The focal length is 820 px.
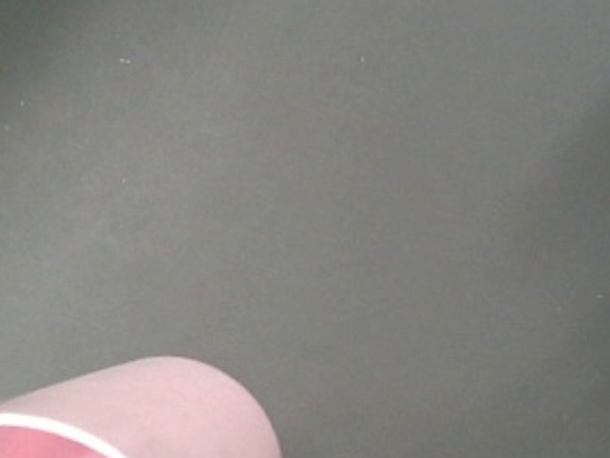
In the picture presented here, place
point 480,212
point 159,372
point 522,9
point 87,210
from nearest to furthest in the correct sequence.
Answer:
point 159,372
point 522,9
point 480,212
point 87,210

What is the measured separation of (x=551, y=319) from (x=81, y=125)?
0.344 metres

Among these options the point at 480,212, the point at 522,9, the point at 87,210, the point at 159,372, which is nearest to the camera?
the point at 159,372

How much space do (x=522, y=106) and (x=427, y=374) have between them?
0.624 ft

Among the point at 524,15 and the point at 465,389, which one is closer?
the point at 524,15

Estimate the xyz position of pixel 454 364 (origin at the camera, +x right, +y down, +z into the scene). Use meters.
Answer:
(0.102, 0.093, 0.560)

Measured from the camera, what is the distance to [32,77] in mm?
560

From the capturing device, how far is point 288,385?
58.3cm

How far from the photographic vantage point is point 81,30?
0.547 metres

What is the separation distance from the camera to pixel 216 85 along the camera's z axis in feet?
1.779

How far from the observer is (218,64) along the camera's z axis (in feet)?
1.767

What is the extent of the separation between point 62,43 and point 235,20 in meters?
0.121

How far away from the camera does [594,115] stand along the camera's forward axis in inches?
20.06

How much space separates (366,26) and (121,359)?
11.58 inches

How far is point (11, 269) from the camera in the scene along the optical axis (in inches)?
23.45

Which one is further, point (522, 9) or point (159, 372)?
point (522, 9)

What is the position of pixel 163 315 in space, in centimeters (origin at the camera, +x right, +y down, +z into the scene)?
(-10.2, 6.3, 58.5)

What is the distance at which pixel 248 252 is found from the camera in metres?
0.565

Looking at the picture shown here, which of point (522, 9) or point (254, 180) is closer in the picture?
point (522, 9)

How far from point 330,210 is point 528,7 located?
6.90 inches

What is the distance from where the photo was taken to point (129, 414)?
0.150 metres

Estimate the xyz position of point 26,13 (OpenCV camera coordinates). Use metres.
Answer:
(-0.188, -0.145, 0.550)

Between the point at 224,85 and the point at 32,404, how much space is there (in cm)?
41.0
